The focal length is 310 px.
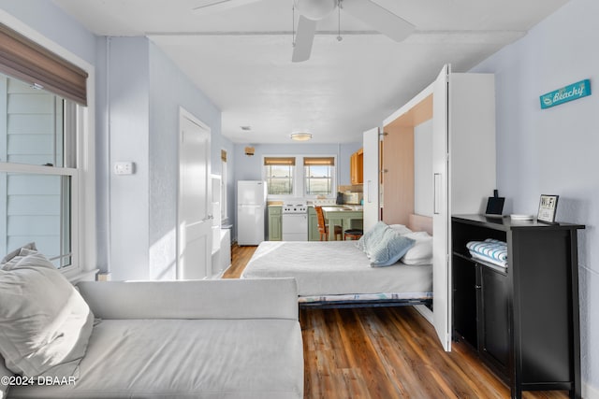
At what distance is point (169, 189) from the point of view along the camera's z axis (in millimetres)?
2770

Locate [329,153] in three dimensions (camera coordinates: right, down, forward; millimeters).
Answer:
(750, -1131, 7523)

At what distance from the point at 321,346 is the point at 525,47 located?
2793 mm

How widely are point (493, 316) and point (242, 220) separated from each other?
5621 mm

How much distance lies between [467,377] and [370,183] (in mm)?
2690

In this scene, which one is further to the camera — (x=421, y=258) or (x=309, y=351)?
(x=421, y=258)

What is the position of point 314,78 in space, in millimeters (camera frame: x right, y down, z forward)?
(155, -1292, 3264)

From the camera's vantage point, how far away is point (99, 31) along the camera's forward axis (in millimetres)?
2324

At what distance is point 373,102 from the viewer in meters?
4.10

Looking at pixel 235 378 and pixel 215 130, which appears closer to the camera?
pixel 235 378

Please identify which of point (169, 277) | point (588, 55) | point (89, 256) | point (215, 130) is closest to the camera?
point (588, 55)

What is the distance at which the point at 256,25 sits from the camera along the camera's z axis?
2.23m

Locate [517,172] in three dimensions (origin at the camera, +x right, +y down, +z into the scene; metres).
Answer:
(1.67, -0.21, 2.35)

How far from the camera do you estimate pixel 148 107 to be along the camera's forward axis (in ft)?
7.86

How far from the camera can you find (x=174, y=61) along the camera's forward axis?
9.29 feet

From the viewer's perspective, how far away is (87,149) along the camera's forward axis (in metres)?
2.31

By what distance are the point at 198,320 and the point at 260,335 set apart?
18.1 inches

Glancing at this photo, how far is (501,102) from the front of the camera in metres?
2.50

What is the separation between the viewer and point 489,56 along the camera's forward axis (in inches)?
107

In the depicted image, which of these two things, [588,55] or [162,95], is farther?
[162,95]

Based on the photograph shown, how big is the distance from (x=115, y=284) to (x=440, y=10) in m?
2.80

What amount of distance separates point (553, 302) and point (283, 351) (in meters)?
1.64

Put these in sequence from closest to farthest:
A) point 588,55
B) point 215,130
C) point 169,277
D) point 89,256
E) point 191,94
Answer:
1. point 588,55
2. point 89,256
3. point 169,277
4. point 191,94
5. point 215,130
